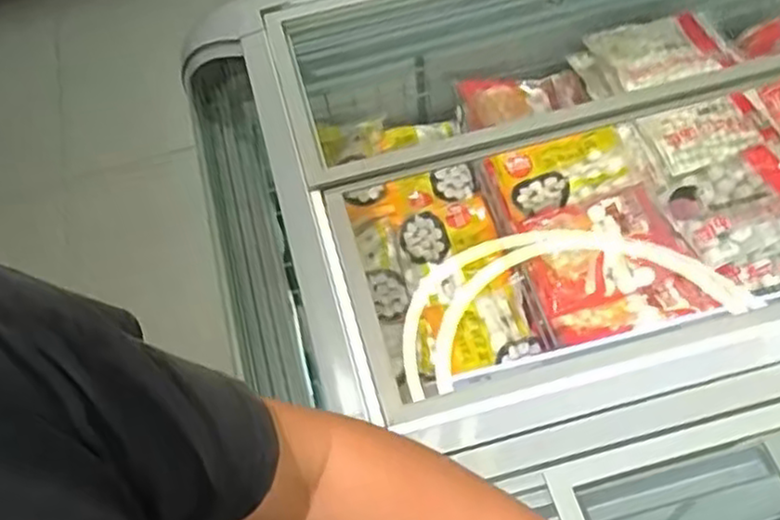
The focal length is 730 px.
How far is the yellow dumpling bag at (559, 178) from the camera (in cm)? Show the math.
Edges: (492, 197), (626, 150)
True size ≈ 23.3 cm
Size in pixels = sqrt((626 - 492)^2 + (197 - 150)^2) = 142 px
Depth = focal length * true size / size in pixels = 730 * 23.3 / 142 = 119.8 cm
